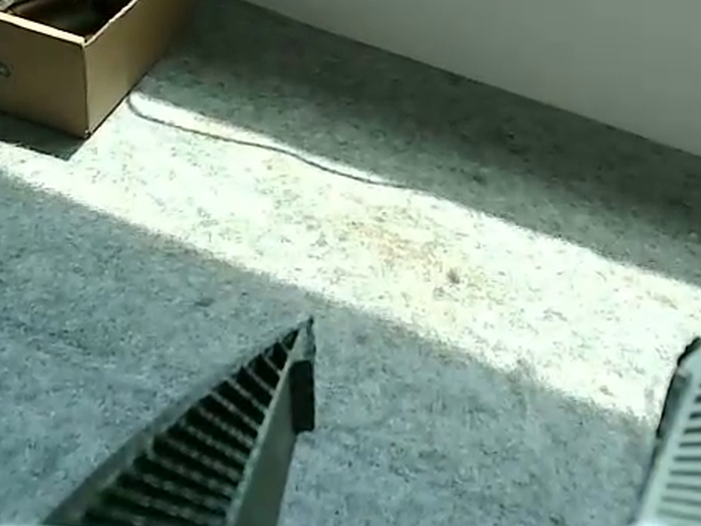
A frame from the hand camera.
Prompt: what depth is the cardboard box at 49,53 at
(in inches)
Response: About 11.4 inches from the camera.

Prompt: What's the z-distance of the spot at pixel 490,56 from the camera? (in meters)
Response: That's 0.436 meters.

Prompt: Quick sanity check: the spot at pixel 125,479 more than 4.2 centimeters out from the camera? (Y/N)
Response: Y

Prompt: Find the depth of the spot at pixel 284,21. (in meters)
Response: I'd say 0.443 meters.

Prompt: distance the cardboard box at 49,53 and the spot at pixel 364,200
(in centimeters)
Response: I get 15.5 centimeters.

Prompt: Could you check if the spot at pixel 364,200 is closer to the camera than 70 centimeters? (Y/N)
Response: Y

